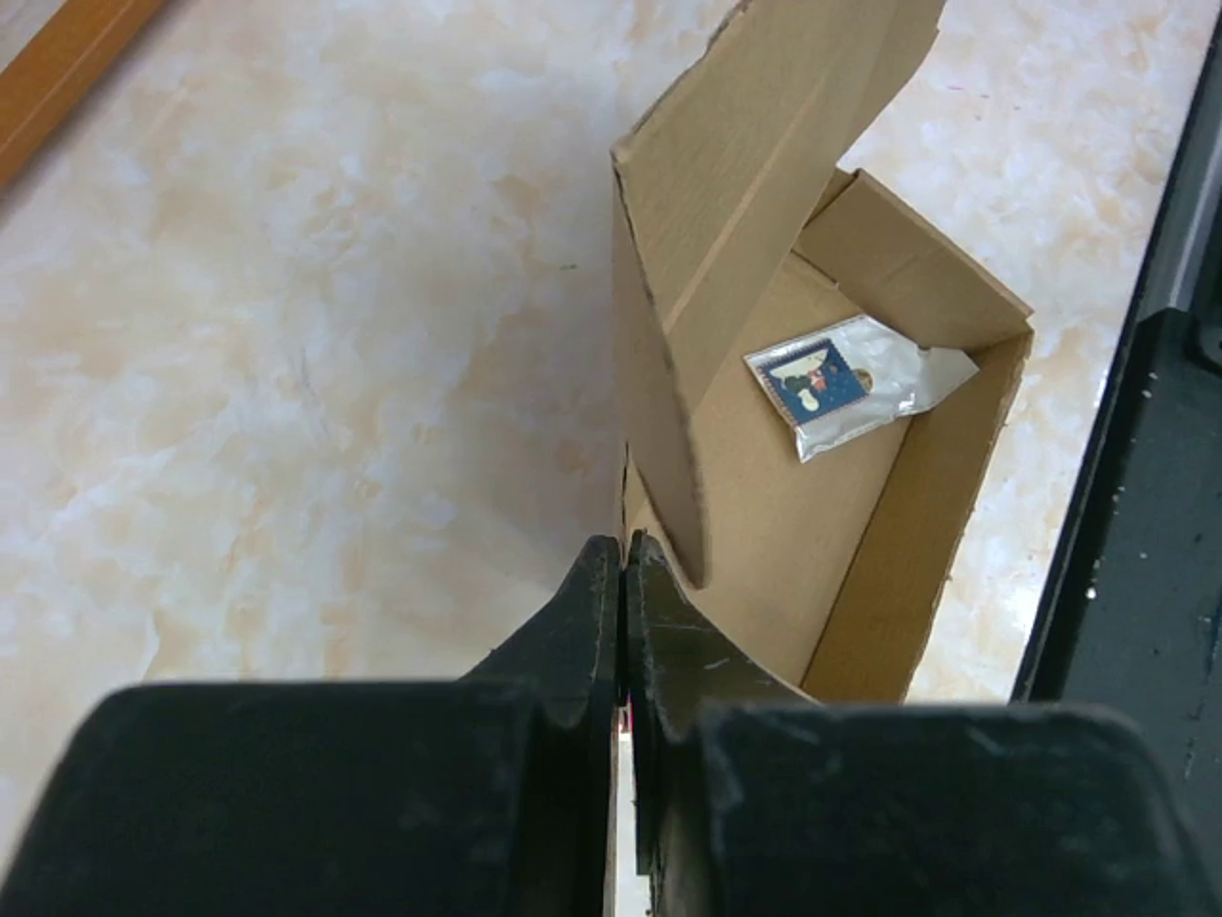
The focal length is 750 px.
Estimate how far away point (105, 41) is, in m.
0.265
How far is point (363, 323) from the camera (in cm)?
28.7
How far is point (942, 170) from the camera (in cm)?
35.1
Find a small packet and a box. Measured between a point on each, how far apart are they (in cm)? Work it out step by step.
Small packet: at (842, 381), depth ≈ 30.4 cm
Box: at (850, 514), depth ≈ 29.8 cm
Difference across the image ≈ 5.4 cm
Depth difference = 30.4 - 29.8 = 0.6 cm
Total distance = √(difference across the image² + depth difference²) = √(5.4² + 0.6²) = 5.4 cm
